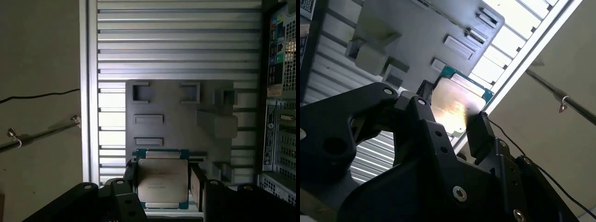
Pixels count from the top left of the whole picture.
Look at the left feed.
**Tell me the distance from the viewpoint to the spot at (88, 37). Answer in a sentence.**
It's roughly 374 mm from the lens.

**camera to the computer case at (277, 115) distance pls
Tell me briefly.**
348 mm from the camera.

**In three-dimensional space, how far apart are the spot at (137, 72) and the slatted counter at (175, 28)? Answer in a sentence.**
They're about 117 mm apart.

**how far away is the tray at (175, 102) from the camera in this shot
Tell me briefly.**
About 368 mm from the camera.

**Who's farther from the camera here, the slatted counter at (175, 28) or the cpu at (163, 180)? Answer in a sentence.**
The slatted counter is farther.

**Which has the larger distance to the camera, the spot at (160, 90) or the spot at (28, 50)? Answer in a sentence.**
The spot at (28, 50), it's more distant.

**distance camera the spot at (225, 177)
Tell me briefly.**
About 354 mm.

